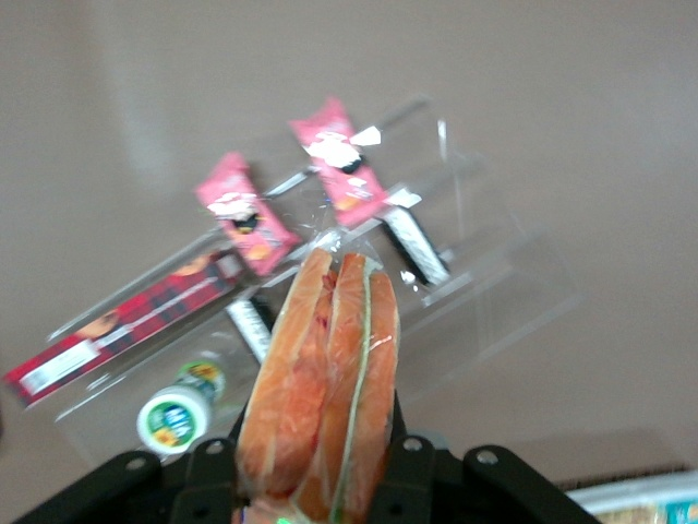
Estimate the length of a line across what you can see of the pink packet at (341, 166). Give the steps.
Physical size ≈ 12.3 cm
Endpoints: (315, 114), (368, 218)
Size in pixels = √((368 − 315)² + (218 − 114)²) = 117 px
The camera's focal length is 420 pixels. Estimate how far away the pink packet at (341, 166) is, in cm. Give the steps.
Depth = focal length × physical size / size in pixels = 420 × 12.3 / 117 = 44.2 cm
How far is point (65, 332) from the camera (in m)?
0.51
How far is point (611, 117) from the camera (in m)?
0.51
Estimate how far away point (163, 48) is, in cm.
47.6
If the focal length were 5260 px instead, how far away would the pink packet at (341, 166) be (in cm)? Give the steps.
Depth = focal length × physical size / size in pixels = 5260 × 12.3 / 117 = 553.0 cm
